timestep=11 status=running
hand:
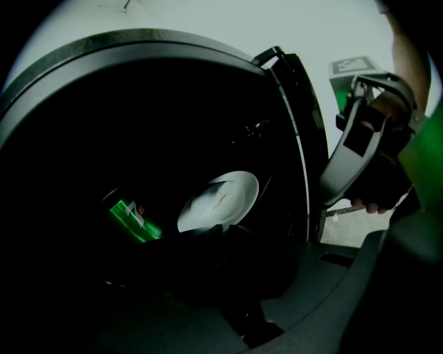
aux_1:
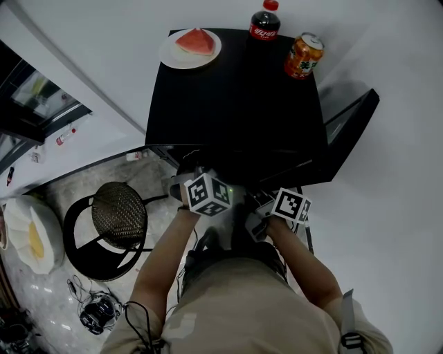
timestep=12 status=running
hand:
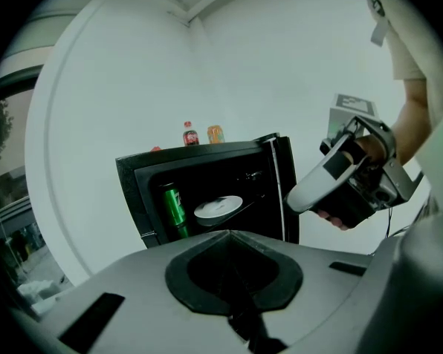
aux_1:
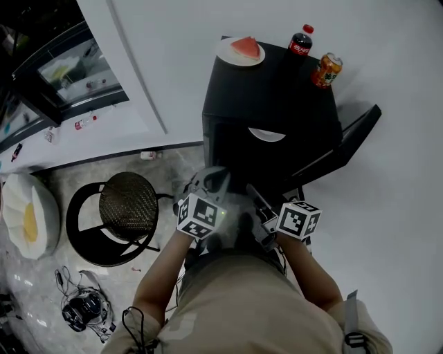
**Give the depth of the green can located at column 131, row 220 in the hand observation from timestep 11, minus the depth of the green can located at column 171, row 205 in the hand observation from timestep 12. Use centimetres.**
-16 cm

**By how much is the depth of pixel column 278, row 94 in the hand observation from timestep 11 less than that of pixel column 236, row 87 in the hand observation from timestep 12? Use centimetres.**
51 cm

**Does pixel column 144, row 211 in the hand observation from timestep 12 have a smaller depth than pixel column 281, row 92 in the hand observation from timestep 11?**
yes

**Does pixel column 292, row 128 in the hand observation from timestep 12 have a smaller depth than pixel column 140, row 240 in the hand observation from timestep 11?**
no

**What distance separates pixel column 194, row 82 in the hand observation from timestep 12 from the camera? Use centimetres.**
64 cm

